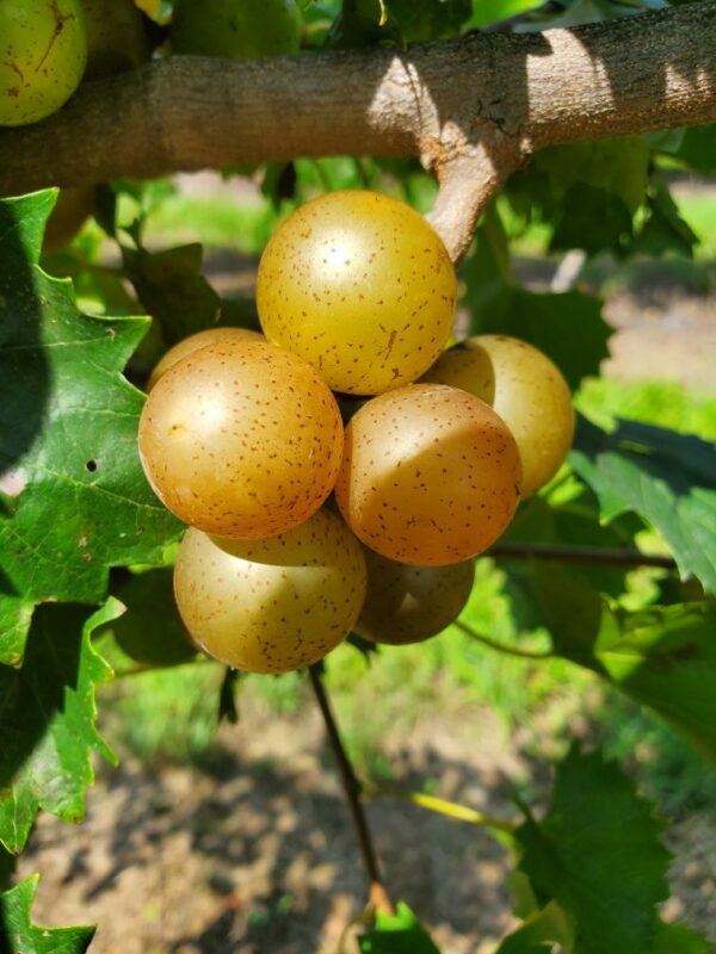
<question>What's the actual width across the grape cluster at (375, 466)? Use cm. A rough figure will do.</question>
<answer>Roughly 6cm.</answer>
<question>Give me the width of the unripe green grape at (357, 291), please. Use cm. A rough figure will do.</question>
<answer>That'd be about 3cm.</answer>
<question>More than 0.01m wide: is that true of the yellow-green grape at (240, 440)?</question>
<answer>yes</answer>
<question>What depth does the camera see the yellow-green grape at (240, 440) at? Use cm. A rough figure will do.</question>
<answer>I'd say 19cm.</answer>
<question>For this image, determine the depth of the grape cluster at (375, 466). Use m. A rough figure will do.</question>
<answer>The camera is 0.20m from the grape cluster at (375, 466).</answer>
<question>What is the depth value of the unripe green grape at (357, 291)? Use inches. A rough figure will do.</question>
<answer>Its depth is about 8in.</answer>
